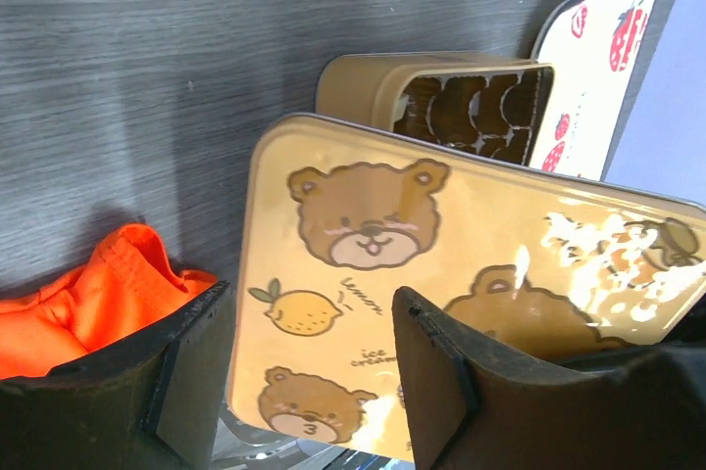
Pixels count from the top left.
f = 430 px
To approach the bear-printed lid from its side facing toward the gripper, should you come in from the left or right, in the camera's view? Answer: left
Which way, right or left, should the bear-printed lid be pushed, as seen from the camera, to bring it to the middle of the picture? Answer: left
